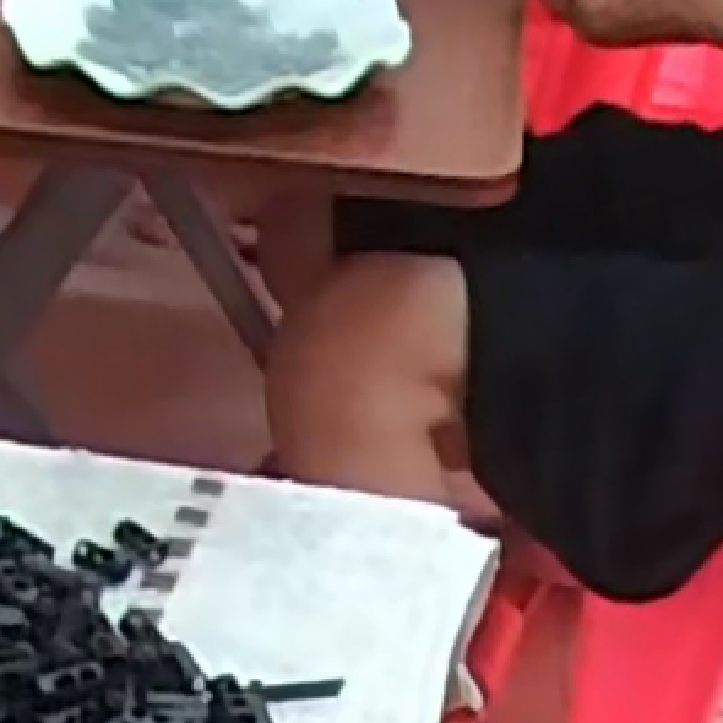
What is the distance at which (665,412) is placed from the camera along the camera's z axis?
83.2 centimetres

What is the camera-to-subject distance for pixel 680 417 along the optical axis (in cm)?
83.2

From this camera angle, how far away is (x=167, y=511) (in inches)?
20.85

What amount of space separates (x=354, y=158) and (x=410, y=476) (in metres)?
0.25

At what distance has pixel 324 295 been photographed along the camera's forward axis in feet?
2.77

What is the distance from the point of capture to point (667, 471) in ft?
2.73

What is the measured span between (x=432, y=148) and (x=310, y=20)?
0.13 meters

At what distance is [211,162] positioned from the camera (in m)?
0.72

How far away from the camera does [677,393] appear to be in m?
0.83

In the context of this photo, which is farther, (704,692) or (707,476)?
(704,692)

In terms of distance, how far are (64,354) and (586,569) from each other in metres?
0.89

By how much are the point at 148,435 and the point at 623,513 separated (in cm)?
86.2

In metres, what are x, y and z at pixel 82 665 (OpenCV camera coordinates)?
(-0.076, 0.083, 0.434)

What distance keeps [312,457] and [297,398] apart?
0.06 metres

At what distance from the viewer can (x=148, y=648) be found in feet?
1.51

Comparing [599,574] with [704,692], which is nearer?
[599,574]

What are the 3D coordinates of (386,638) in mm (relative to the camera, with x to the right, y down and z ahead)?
(7, 85, 487)

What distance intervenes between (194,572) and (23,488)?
0.07 m

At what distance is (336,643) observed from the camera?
19.03 inches

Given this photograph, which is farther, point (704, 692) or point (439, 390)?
point (704, 692)

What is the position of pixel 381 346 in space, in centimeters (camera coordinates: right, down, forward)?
(1.0, -0.7, 83.1)
